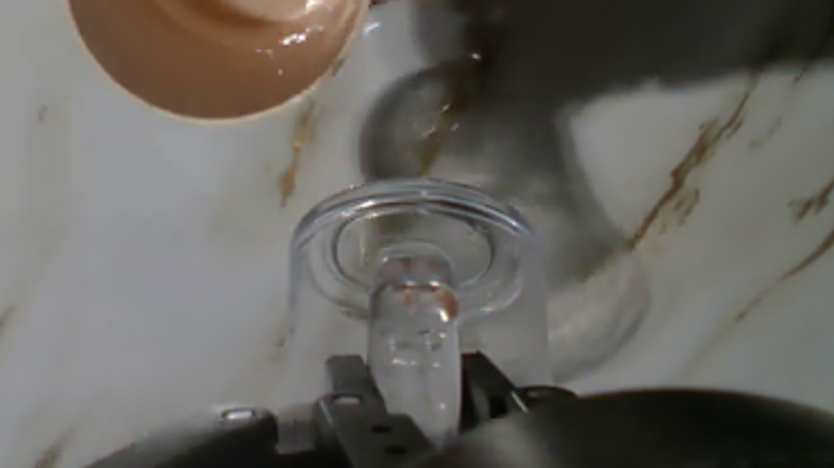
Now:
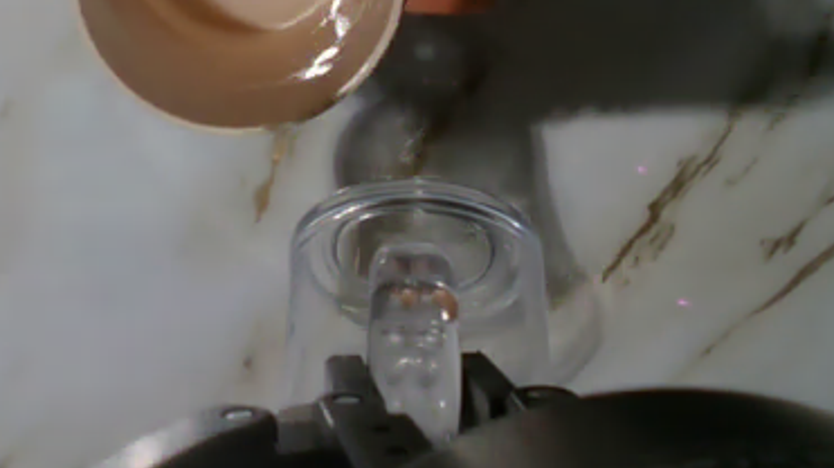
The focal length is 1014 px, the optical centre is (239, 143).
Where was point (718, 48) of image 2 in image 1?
[730, 13]
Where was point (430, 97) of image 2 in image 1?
[450, 75]
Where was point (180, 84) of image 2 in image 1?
[184, 81]
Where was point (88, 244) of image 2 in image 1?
[129, 235]
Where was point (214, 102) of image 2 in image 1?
[215, 96]
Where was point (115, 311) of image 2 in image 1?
[159, 298]
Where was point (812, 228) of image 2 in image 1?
out of view
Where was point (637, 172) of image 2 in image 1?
[657, 140]
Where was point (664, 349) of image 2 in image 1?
[699, 315]
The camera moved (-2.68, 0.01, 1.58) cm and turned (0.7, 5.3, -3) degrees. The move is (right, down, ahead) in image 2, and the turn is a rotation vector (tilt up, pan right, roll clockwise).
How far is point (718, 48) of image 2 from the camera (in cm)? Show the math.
Same point in image 1: (730, 13)
Lens distortion: small
Corrected for the turn = (730, 13) rotated by (-0.7, -5.3, 3) degrees = (624, 53)
Disparity in x = 624 − 718 = -94 px
Pixels from centre = 624 − 239 = 385 px
Depth = (focal length × move right − pixels from centre × move ahead) / disparity = (1014 × (-2.68) − 385 × 1.58) / (-94) = (-2717.52 − 608.3) / (-94) = -3325.82 / (-94) = 35.4 cm
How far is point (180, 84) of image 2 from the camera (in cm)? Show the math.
Same point in image 1: (184, 81)
Lens distortion: small
Corrected for the turn = (184, 81) rotated by (-0.7, -5.3, 3) degrees = (92, 88)
Disparity in x = 92 − 180 = -88 px
Pixels from centre = 92 − 239 = -147 px
Depth = (focal length × move right − pixels from centre × move ahead) / disparity = (1014 × (-2.68) − (-147) × 1.58) / (-88) = (-2717.52 − (-232.26)) / (-88) = -2485.26 / (-88) = 28.2 cm
